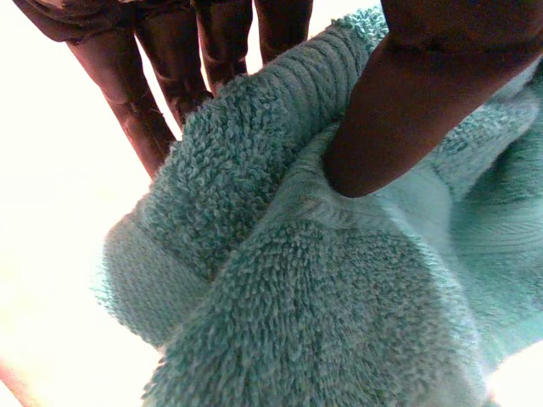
[request] From this vantage point, how far off is point (32,378)?
[reply] About 58.6 centimeters.
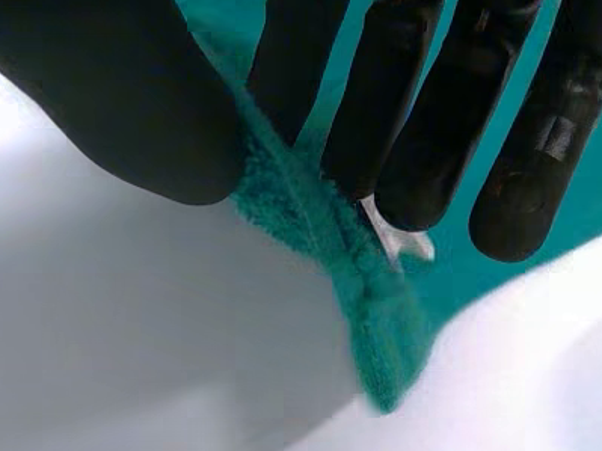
[request] From this vantage point, how far off is point (537,266)?
[reply] About 28.1 centimeters.
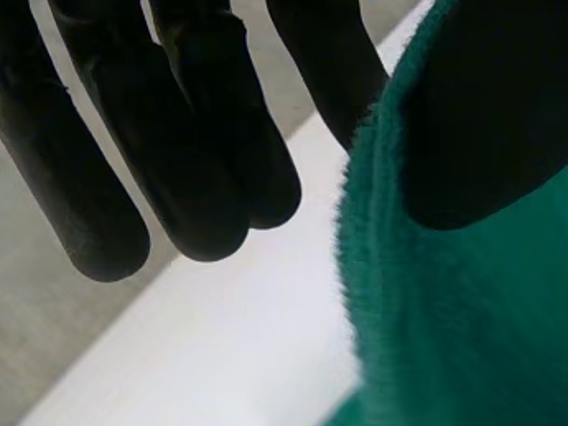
[request] From this vantage point, how far off is point (69,333)?
[reply] About 64.6 centimeters.
